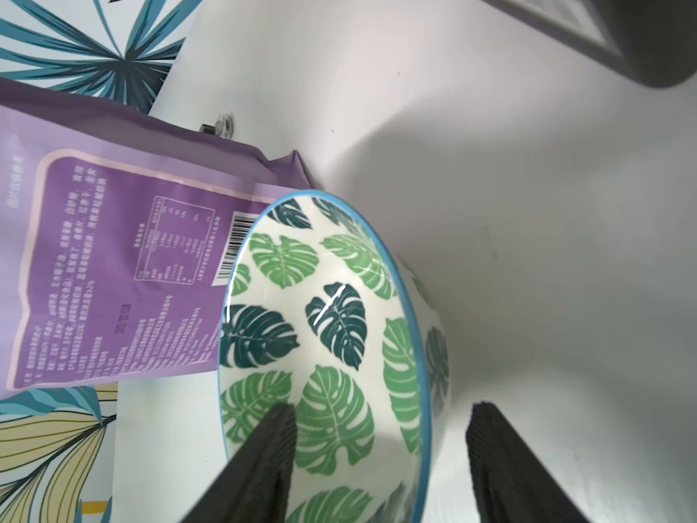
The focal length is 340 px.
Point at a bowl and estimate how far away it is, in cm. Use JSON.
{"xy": [333, 340], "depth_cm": 16.7}
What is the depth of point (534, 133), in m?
0.121
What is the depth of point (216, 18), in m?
0.381
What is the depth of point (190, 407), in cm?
33.1
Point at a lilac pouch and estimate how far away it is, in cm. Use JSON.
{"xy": [89, 211], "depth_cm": 15.3}
